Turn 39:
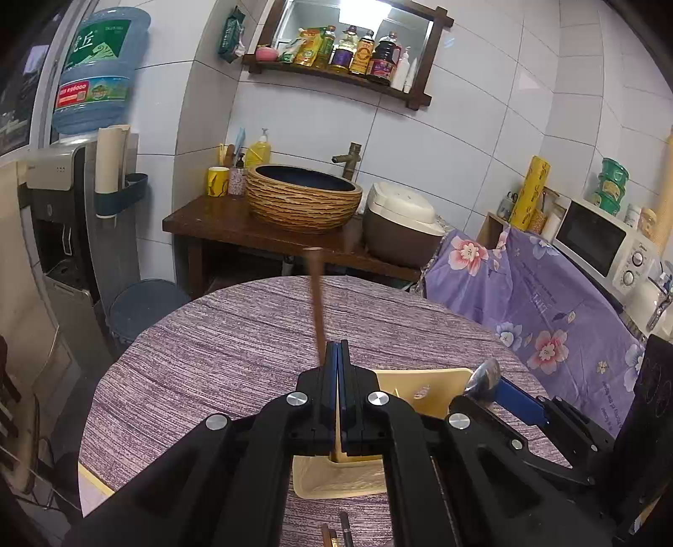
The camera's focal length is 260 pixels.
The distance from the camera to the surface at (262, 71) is 29.6 inches.
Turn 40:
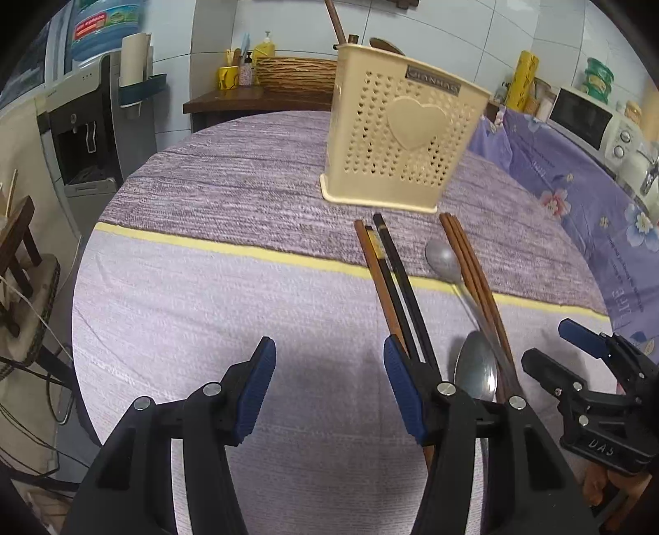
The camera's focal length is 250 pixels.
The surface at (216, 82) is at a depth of 28.6 inches.
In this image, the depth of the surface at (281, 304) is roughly 6.3 inches.
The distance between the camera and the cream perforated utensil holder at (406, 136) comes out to 7.5 inches.
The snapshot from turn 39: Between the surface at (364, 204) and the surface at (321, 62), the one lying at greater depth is the surface at (364, 204).
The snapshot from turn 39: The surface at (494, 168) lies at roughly 39.0 inches from the camera.
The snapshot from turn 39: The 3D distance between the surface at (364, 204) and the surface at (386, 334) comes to 28.4 inches.
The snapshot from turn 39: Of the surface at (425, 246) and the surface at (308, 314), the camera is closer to the surface at (308, 314).
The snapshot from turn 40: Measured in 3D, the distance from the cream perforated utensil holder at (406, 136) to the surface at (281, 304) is 6.9 inches.
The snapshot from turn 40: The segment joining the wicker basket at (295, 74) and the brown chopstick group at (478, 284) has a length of 30.0 inches.
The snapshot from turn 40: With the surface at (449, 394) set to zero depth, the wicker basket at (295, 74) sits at 20.0 inches.
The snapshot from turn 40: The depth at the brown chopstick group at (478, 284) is 7.6 inches.
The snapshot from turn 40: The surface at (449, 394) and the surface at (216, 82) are 46.1 inches apart.
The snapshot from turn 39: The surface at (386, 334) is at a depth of 17.7 inches.
